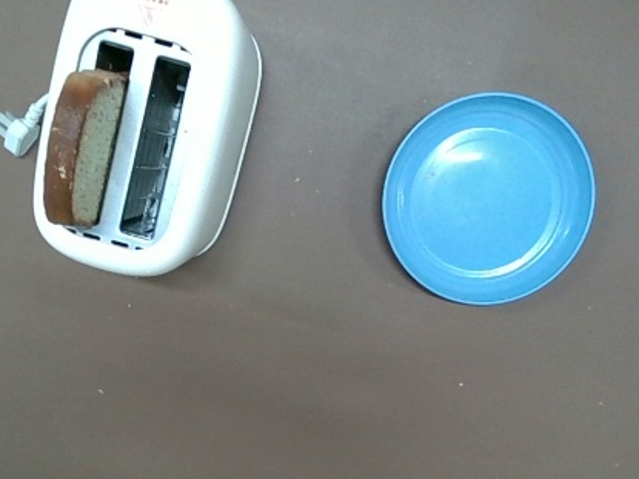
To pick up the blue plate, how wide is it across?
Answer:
19.7 centimetres.
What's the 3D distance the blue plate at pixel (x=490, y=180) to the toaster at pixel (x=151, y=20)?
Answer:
34.2 centimetres.
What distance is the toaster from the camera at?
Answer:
40.7 centimetres.
